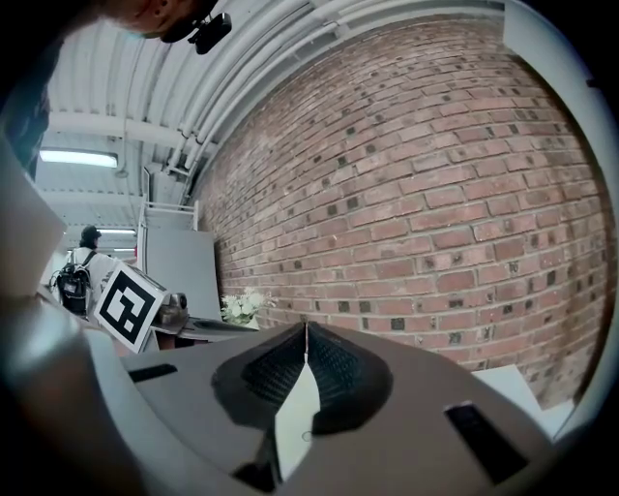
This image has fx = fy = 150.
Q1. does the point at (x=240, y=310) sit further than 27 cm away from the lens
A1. yes

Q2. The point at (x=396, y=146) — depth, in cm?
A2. 37.5 cm

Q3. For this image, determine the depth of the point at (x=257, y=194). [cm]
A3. 78.5 cm

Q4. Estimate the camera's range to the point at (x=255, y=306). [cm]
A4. 53.2 cm

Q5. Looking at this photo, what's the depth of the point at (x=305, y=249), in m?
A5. 0.586 m

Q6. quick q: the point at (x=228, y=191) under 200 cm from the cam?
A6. yes

